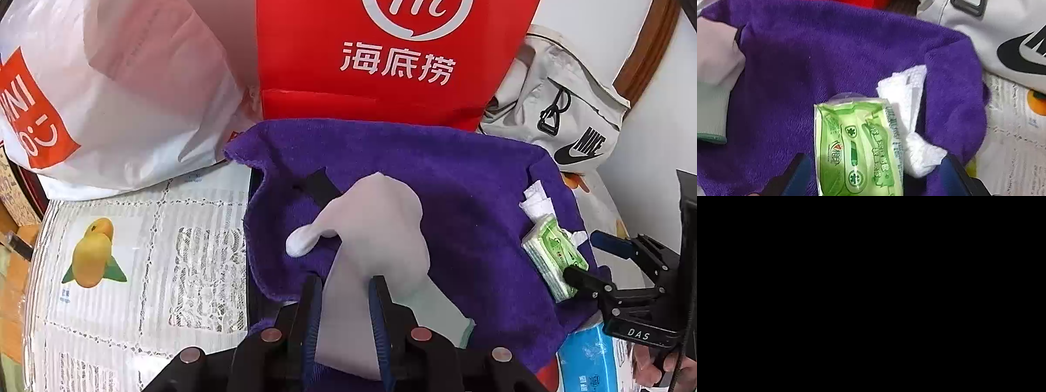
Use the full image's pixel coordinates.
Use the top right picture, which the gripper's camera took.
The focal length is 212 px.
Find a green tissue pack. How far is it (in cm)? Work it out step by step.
Position in the image: (858, 156)
Edges: (815, 157), (902, 155)
Size in pixels = sqrt((902 - 815)^2 + (157 - 155)^2) = 87 px
Actual size: about 5.4 cm
Distance from the camera = focal length * actual size / size in pixels = 212 * 5.4 / 87 = 13.2 cm
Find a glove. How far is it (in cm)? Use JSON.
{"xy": [703, 66], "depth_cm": 15.3}
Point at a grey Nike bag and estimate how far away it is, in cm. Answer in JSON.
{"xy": [1027, 4], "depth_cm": 13.6}
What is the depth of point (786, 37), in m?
0.222
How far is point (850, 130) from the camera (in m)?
0.133
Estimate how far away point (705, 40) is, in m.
0.156
